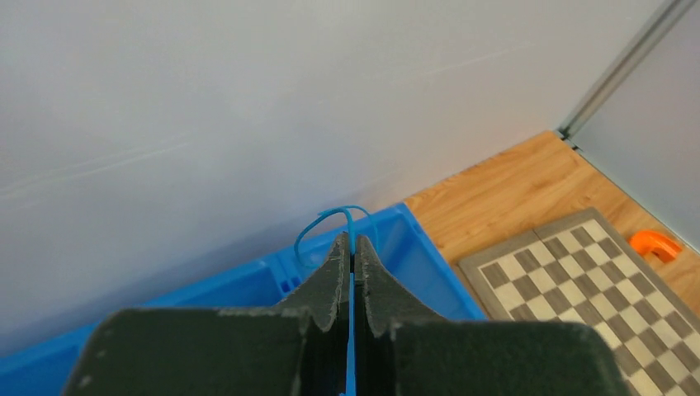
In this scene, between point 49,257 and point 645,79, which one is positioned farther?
point 645,79

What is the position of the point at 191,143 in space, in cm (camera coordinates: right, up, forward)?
(-11.3, 3.9, 24.3)

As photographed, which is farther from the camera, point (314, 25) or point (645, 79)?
point (645, 79)

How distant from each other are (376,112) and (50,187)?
251 millimetres

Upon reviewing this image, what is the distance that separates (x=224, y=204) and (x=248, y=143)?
0.068 metres

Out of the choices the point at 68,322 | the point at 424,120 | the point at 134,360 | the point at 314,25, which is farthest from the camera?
the point at 424,120

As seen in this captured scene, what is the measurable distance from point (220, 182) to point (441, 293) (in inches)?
9.55

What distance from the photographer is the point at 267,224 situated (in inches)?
14.93

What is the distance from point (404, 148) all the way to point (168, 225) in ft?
0.873

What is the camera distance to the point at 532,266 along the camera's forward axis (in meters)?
0.489

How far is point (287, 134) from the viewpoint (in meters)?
0.291

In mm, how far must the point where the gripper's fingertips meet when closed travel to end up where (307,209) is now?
262

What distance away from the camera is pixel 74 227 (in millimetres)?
239

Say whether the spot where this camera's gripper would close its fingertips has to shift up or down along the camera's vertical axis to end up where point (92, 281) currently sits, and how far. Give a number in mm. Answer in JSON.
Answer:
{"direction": "down", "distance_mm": 49}

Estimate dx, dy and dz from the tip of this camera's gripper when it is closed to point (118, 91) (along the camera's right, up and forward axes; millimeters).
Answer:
(-126, 76, 39)

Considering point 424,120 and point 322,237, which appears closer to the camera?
point 322,237

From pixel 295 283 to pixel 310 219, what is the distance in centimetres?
11.3

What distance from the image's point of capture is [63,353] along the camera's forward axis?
266 millimetres

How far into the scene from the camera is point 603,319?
457mm

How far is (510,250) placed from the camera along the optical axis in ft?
1.633

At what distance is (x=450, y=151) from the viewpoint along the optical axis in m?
0.515

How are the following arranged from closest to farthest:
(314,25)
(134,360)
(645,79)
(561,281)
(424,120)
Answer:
(134,360), (314,25), (424,120), (561,281), (645,79)

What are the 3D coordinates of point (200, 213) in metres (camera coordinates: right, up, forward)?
(-0.133, -0.010, 0.303)

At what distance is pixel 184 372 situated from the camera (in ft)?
0.101

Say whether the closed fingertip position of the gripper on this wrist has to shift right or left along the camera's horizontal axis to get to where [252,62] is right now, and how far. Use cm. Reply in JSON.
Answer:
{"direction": "left", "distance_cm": 6.4}

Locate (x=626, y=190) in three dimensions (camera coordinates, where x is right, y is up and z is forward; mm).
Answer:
(554, 21, 724)

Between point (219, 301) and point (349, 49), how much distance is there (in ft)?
0.815
